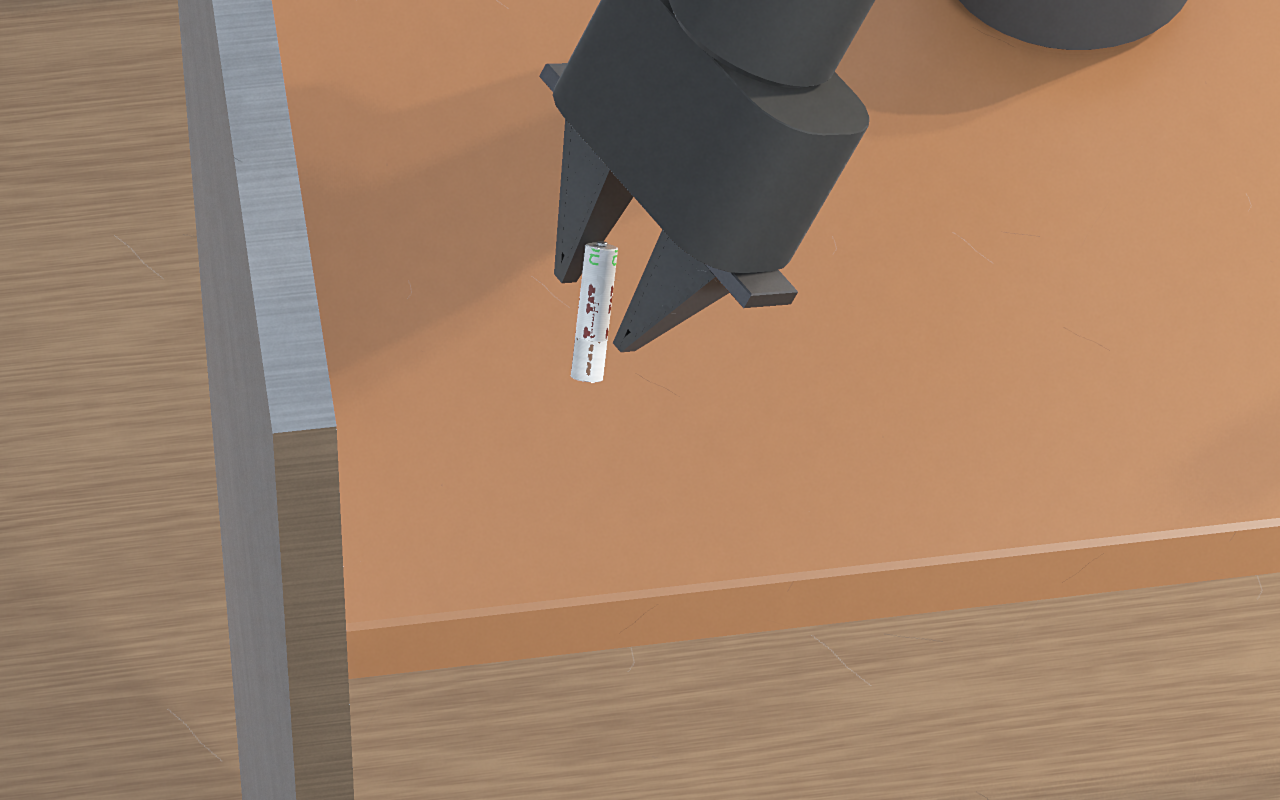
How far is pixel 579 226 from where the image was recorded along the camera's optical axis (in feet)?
4.539

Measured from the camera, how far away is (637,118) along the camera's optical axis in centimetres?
133.6

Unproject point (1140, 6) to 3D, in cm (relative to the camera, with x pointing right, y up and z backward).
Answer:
(18.7, 14.7, -161.0)

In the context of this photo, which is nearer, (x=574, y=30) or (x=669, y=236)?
(x=669, y=236)

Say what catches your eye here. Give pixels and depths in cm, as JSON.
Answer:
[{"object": "battery", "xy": [594, 312], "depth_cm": 138.5}]

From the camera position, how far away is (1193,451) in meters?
1.496

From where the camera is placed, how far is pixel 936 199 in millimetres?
1572

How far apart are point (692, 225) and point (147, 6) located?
5.075 feet

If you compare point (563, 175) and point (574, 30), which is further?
point (574, 30)

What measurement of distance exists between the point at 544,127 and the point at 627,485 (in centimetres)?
17.4

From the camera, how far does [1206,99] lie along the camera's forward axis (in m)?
1.609

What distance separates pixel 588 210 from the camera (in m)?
1.379

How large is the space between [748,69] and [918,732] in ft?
3.873

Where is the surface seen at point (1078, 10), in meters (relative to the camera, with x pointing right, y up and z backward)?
(0.163, 0.145, -1.604)

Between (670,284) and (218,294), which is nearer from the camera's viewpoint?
(670,284)

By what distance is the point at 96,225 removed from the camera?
268.9 centimetres

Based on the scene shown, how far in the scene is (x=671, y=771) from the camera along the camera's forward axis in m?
2.423

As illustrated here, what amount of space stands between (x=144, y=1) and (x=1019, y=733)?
796 millimetres
